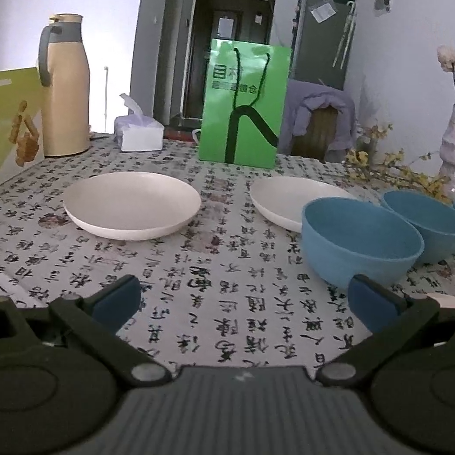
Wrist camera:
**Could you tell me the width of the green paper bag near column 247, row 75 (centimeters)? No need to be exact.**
about 18 centimeters

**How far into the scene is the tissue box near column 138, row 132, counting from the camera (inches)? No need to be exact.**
about 29 inches

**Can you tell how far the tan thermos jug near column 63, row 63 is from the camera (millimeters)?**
about 578 millimeters

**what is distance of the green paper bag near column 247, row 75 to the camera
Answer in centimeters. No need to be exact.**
about 68 centimeters

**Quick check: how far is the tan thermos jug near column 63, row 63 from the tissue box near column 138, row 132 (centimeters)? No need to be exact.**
about 24 centimeters

